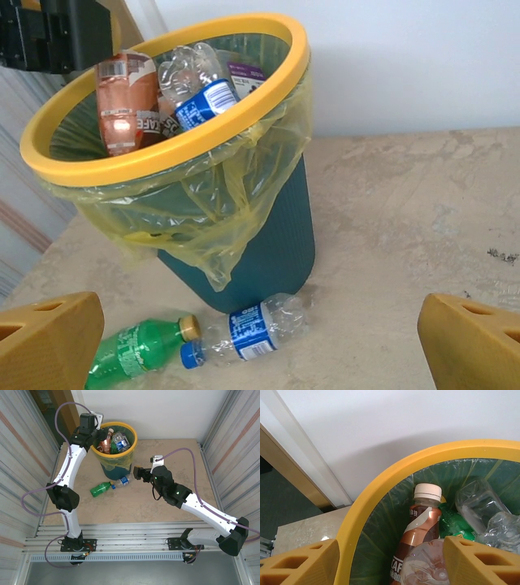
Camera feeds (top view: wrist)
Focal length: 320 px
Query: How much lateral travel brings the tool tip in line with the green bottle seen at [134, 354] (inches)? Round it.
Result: Should be 6 inches left.
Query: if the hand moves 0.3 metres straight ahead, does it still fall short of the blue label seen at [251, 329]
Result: no
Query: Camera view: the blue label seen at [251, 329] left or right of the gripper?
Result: Left, that's it.
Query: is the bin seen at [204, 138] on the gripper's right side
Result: no
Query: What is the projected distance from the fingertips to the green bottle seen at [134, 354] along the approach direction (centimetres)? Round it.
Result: About 18 centimetres along the axis.
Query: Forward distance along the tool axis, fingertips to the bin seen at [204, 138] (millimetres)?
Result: Around 130 millimetres forward.
